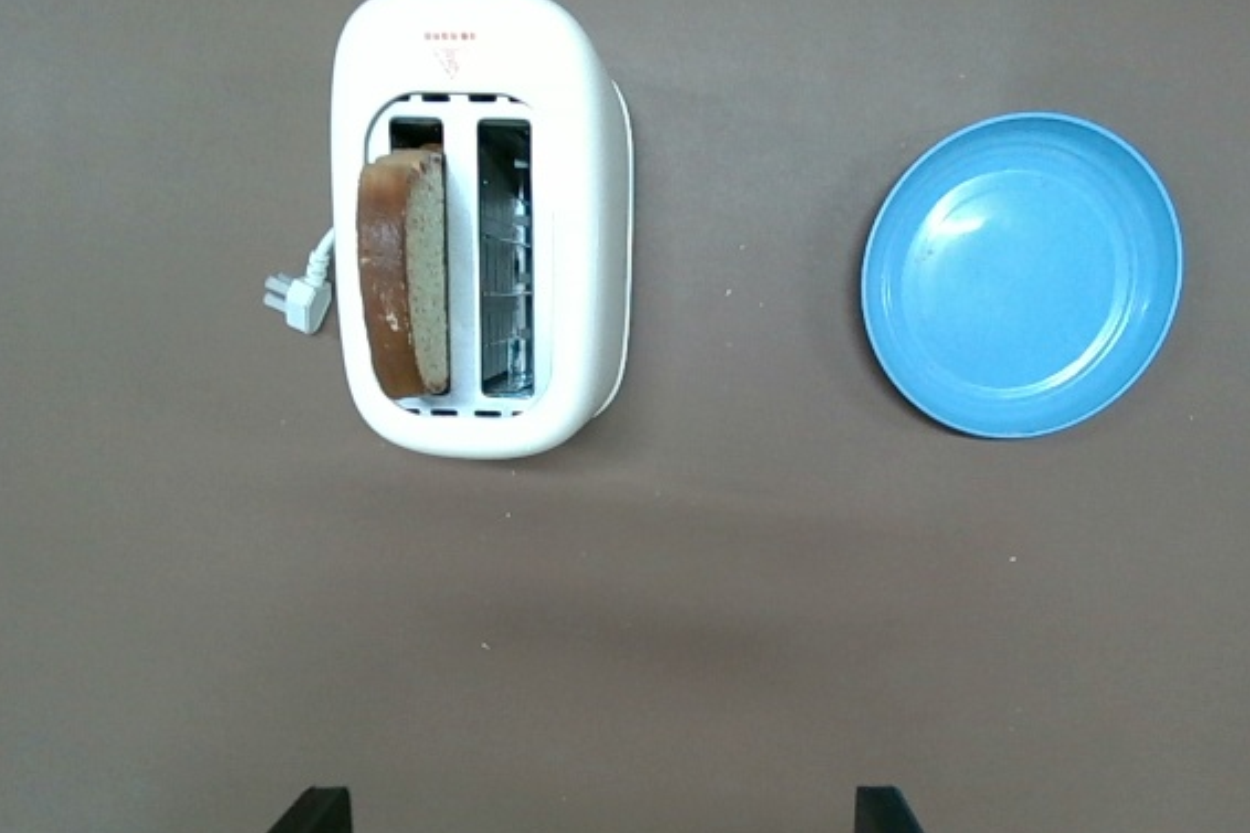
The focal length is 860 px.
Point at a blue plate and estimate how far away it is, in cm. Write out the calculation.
Pixel: (1023, 257)
Edges: (1022, 116), (1022, 436)
Apparent size = 436 − 116 = 320 px
Physical size ≈ 19.6 cm
Depth = focal length × physical size / apparent size = 860 × 19.6 / 320 = 52.7 cm
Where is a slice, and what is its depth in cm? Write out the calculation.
Pixel: (400, 186)
Edges: (399, 151), (406, 397)
Apparent size = √((406 − 399)² + (397 − 151)²) = 246 px
Physical size ≈ 10.1 cm
Depth = focal length × physical size / apparent size = 860 × 10.1 / 246 = 35.3 cm
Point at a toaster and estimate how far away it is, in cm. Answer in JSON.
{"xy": [484, 76], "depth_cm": 38.5}
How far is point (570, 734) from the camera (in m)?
0.63
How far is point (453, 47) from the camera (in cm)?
38.1
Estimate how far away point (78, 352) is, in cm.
58.3
